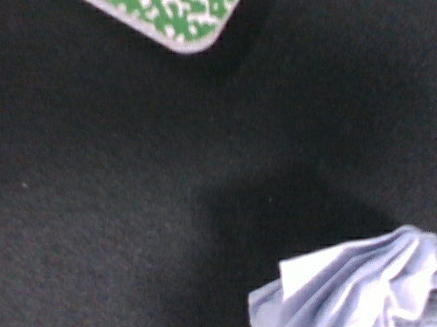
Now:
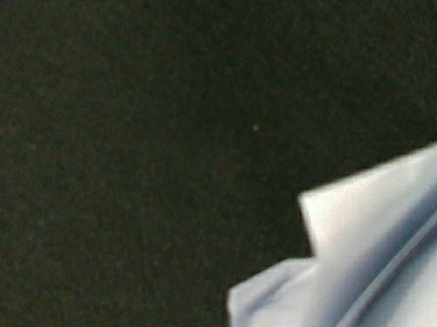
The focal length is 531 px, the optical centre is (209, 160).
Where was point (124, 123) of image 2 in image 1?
[196, 193]
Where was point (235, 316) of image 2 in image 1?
[251, 305]
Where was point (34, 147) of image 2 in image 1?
[146, 204]
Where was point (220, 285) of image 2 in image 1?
[245, 287]
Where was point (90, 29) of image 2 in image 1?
[181, 140]
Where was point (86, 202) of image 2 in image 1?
[172, 236]
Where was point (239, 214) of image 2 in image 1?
[257, 248]
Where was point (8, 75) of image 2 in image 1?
[133, 163]
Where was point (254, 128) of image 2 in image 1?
[269, 200]
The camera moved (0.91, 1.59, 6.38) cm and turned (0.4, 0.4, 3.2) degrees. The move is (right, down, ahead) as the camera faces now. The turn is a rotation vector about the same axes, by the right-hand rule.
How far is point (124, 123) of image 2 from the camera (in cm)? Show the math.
Same point in image 1: (196, 193)
Lens distortion: small
Without the rotation = (196, 193) rotated by (-0.4, -0.4, -3.2) degrees = (194, 198)
Disparity in y = 198 - 123 = 75 px
Pixels from centre = 198 - 160 = 38 px
Depth = (focal length × move down - pixels from centre × move ahead) / disparity = (531 × 1.59 - 38 × 6.38) / 75 = (844.29 - 242.44) / 75 = 601.85 / 75 = 8.0 cm
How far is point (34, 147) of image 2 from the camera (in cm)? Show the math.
Same point in image 1: (146, 204)
Lens distortion: small
Without the rotation = (146, 204) rotated by (-0.4, -0.4, -3.2) degrees = (145, 211)
Disparity in x = 145 - 34 = 111 px
Pixels from centre = 145 - 209 = -64 px
Depth = (focal length × move right - pixels from centre × move ahead) / disparity = (531 × 0.91 - (-64) × 6.38) / 111 = (483.21 - (-408.32)) / 111 = 891.53 / 111 = 8.0 cm
